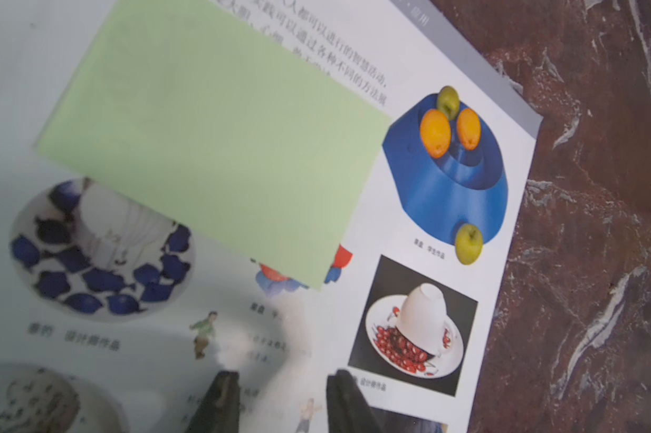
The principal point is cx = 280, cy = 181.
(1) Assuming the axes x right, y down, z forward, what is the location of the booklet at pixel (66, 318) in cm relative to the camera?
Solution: (-4.9, 2.9, 8.0)
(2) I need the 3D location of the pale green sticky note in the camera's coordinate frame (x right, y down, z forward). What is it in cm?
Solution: (-2.3, -1.6, 9.4)
